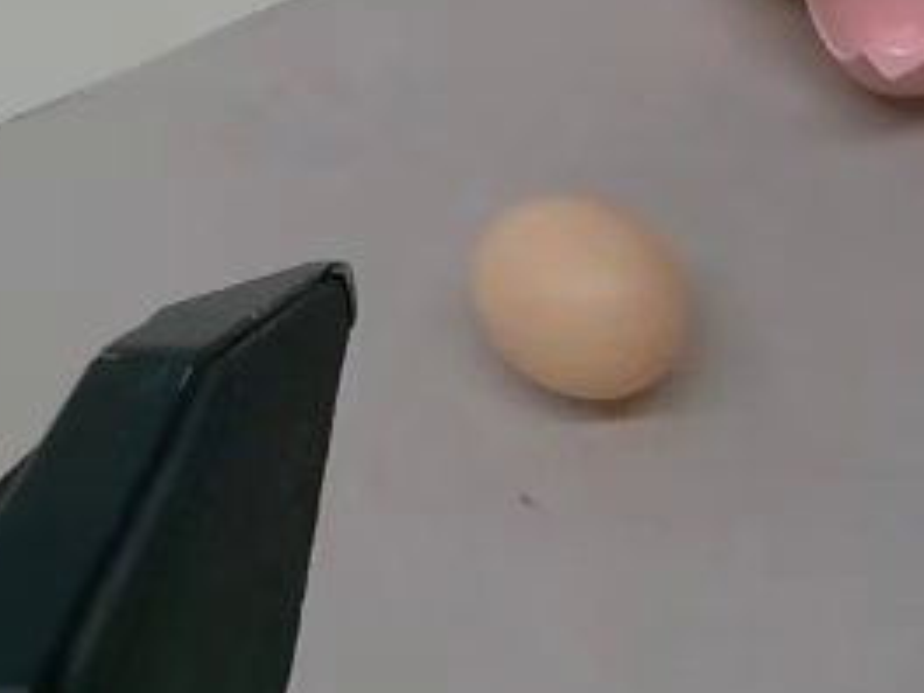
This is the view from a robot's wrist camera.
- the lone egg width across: 4.3 cm
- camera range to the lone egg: 26.5 cm
